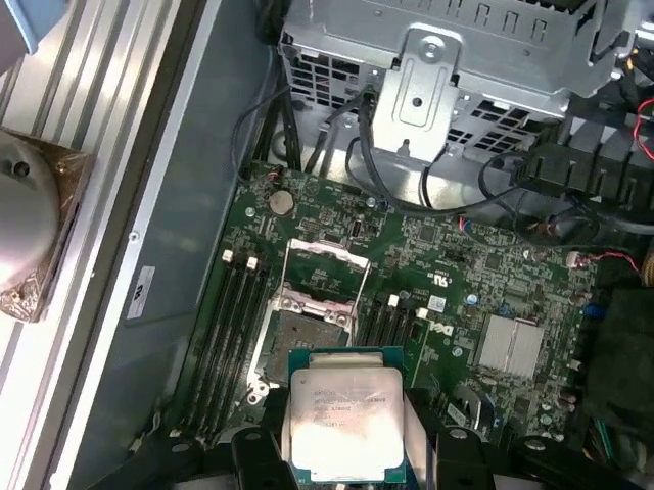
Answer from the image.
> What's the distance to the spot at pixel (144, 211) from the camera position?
around 18.9cm
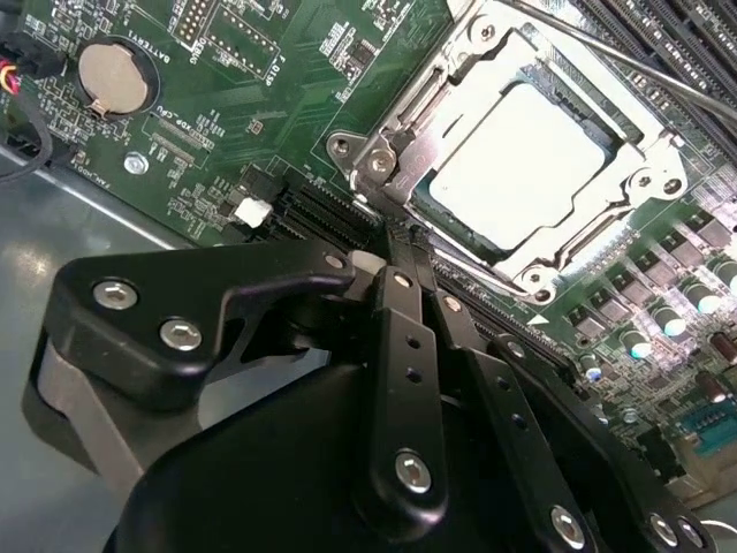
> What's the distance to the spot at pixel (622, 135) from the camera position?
around 13.6cm
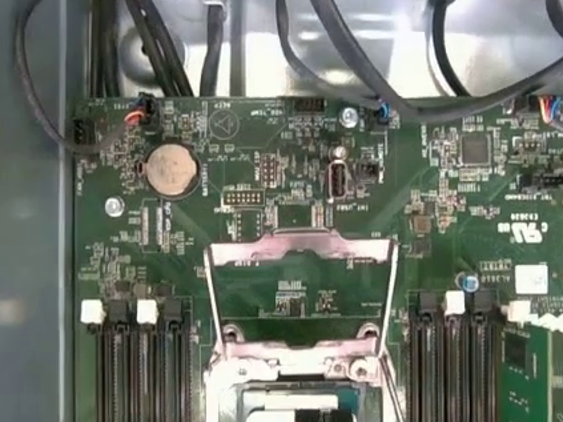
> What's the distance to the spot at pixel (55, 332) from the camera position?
around 20.0cm
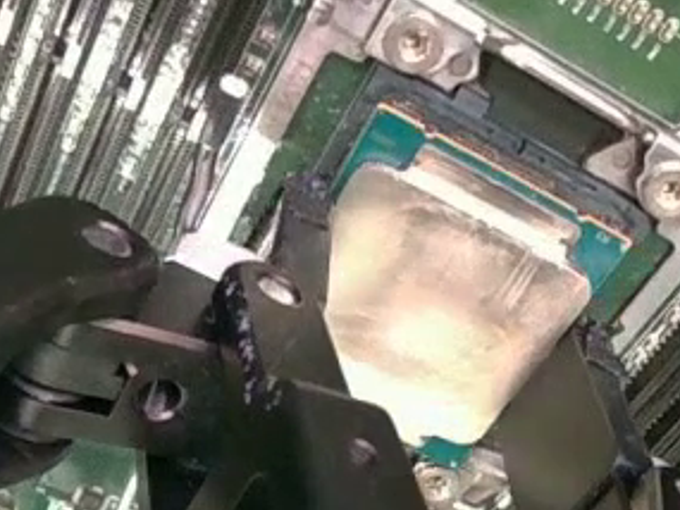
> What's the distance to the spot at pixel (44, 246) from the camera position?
around 10.0cm
